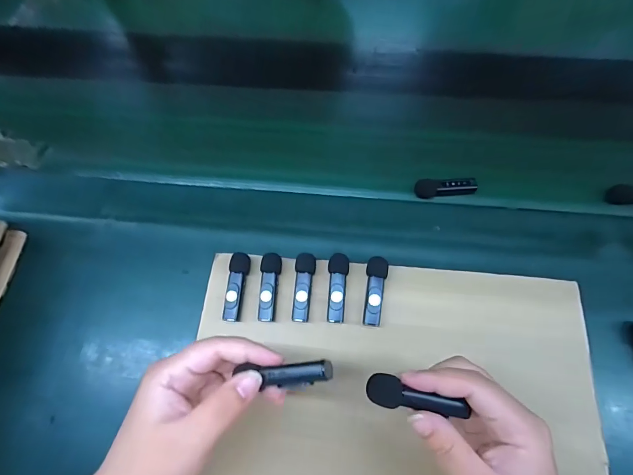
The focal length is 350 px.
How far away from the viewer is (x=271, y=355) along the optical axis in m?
0.222

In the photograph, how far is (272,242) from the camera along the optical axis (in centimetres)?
36.2

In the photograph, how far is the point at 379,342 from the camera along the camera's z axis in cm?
32.1

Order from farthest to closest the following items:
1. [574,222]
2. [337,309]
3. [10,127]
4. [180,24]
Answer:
1. [180,24]
2. [10,127]
3. [574,222]
4. [337,309]

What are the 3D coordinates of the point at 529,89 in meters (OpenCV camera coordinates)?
(0.287, -0.199, 0.471)

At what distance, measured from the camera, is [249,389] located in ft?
0.687

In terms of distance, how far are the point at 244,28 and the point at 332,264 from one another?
622 mm

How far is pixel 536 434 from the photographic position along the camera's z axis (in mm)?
201

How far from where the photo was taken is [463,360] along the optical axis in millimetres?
242

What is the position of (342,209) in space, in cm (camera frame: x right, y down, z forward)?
(2.6, -2.9, 35.8)

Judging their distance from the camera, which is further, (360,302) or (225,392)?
(360,302)

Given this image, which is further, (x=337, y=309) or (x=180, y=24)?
(x=180, y=24)

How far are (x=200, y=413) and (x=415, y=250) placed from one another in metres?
0.242

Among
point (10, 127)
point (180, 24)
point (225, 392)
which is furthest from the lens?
point (180, 24)

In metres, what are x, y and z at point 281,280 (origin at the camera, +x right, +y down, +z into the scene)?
(-0.034, 0.042, 0.339)

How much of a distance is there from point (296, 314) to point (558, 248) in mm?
267

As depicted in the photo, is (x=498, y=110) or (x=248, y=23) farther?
(x=248, y=23)

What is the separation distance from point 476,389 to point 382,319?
0.125 meters

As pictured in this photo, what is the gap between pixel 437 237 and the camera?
1.176 feet

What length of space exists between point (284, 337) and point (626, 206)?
0.371 metres

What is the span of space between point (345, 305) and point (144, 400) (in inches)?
7.08

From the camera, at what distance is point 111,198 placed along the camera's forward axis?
38.4cm

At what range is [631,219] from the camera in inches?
13.87
